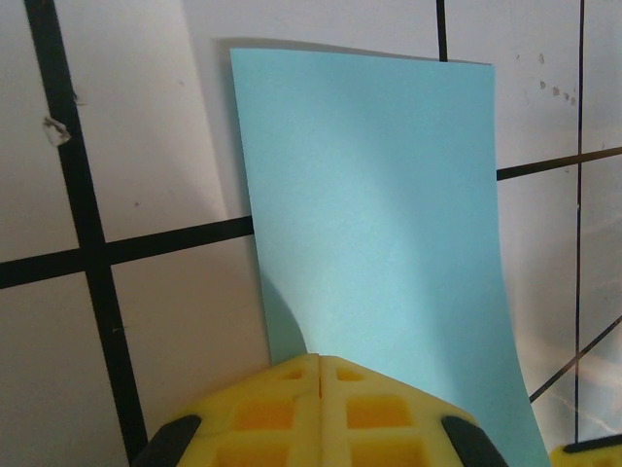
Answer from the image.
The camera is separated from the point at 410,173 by 0.109 m.
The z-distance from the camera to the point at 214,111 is 0.075 m.
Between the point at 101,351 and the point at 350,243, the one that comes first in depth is the point at 101,351.
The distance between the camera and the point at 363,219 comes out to 0.100 m.
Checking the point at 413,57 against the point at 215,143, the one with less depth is the point at 215,143.
